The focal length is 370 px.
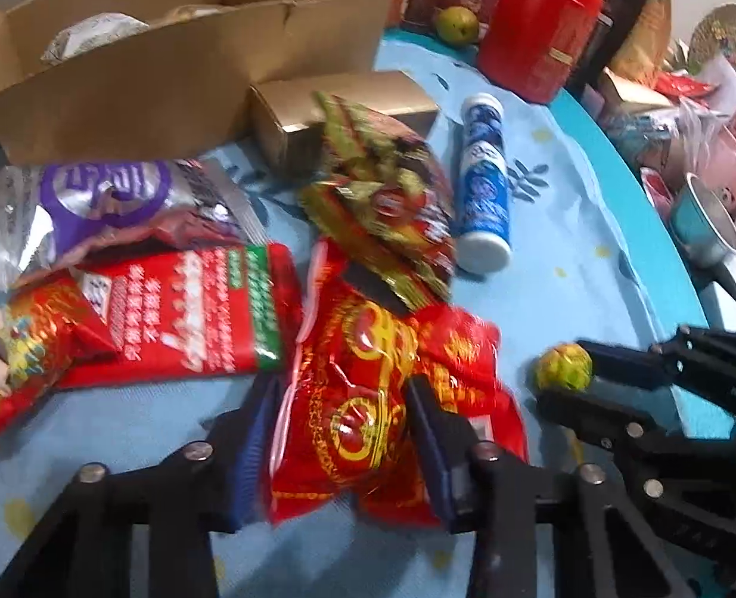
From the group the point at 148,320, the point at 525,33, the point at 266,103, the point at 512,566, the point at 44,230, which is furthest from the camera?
the point at 525,33

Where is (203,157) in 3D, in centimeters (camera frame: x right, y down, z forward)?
(-9.0, -7.8, 17.6)

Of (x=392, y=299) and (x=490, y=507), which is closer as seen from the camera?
(x=490, y=507)

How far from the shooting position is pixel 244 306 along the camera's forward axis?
5.21 inches

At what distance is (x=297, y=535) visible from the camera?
4.05 inches

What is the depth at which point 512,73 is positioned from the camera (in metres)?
0.293

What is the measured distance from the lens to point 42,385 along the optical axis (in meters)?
0.083

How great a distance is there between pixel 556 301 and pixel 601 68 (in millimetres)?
372

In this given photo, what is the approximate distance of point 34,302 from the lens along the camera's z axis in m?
0.083

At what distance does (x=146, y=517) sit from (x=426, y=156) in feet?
0.463

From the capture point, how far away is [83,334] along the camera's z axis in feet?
0.303

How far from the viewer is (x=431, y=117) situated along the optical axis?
0.632ft

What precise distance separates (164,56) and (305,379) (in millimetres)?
140

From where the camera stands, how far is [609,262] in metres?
0.199

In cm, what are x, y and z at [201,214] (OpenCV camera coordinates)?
(-6.6, -3.3, 13.2)

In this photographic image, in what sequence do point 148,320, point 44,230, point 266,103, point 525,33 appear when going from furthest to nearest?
1. point 525,33
2. point 266,103
3. point 148,320
4. point 44,230

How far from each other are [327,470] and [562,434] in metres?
0.114

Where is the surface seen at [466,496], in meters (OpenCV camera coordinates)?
(0.022, 0.043, 0.069)

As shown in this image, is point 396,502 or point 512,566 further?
point 396,502

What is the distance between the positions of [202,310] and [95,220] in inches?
2.08

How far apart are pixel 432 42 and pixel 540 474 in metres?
0.438

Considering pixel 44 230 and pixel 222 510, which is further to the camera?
pixel 44 230

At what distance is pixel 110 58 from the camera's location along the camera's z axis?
91mm
